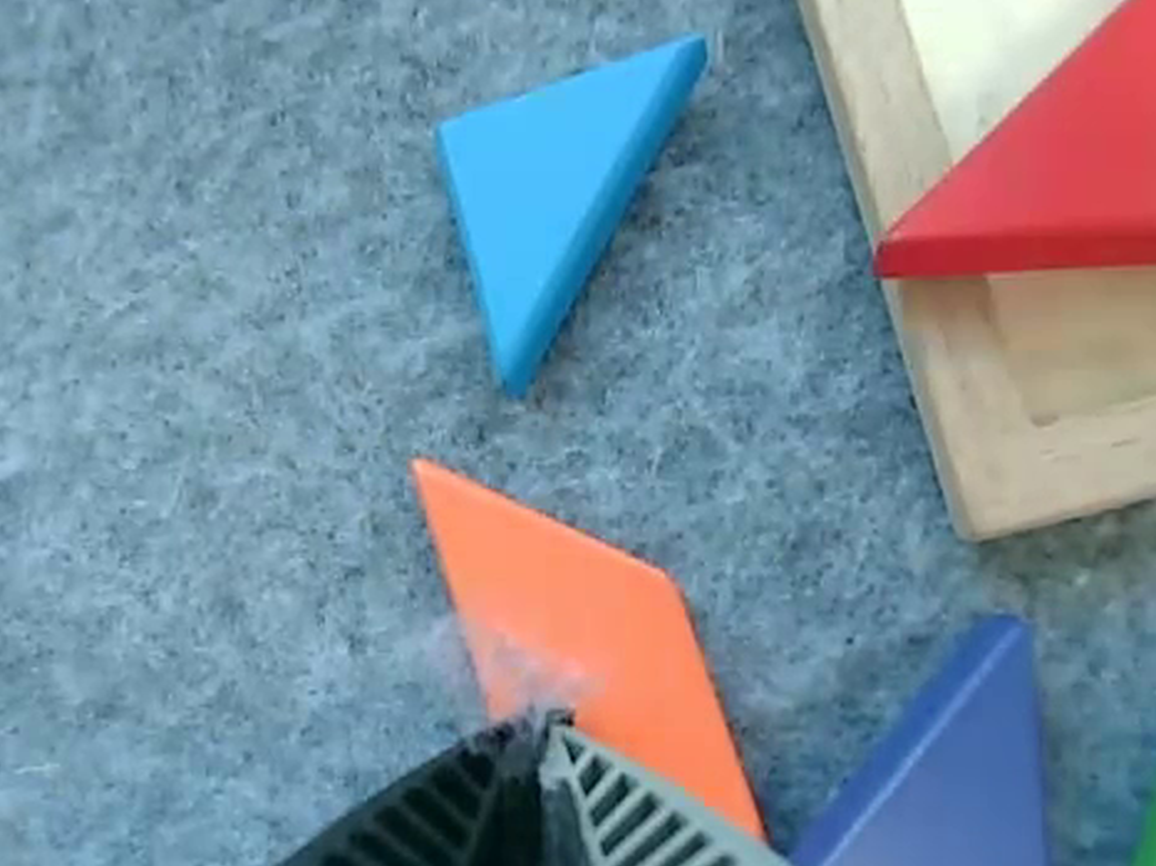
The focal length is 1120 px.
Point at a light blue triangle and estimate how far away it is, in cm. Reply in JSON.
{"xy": [544, 169], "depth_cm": 13.4}
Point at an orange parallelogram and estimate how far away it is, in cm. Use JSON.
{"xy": [554, 606], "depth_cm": 12.8}
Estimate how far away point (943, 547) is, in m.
0.131
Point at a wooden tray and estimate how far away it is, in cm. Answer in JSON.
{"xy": [1077, 393], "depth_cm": 12.8}
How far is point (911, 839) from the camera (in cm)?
11.6
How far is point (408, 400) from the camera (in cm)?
14.3
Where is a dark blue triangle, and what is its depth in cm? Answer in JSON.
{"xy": [929, 842], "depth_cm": 11.6}
